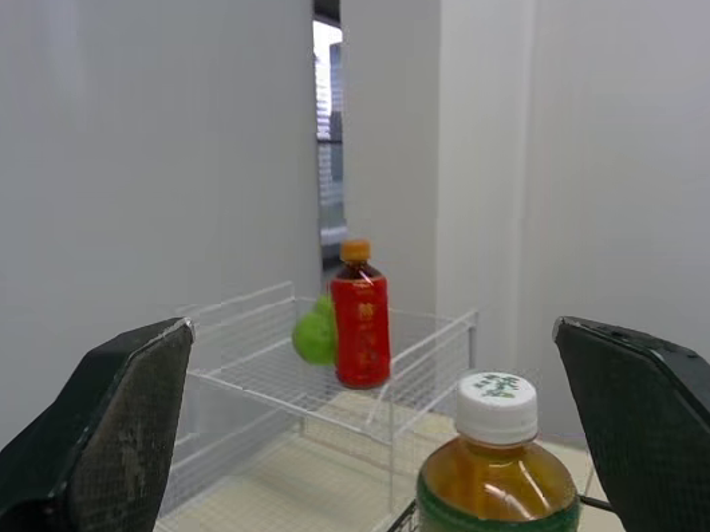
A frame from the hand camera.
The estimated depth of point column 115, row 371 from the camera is 71 millimeters.
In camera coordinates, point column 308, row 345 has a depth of 580 millimeters.
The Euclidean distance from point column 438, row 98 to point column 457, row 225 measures 212 millimeters.
